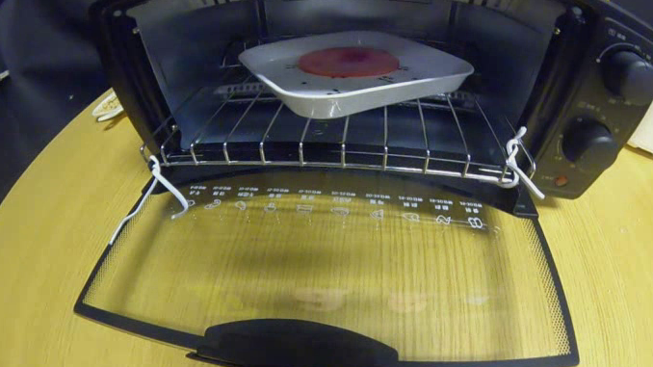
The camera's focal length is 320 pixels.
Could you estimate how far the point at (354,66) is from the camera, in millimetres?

210 mm.

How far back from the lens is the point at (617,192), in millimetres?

219 mm.

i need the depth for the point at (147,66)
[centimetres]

16.1 cm.

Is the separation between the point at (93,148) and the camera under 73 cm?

Yes.

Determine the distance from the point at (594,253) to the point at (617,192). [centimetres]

11.6 cm.

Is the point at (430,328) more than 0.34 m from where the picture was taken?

No.

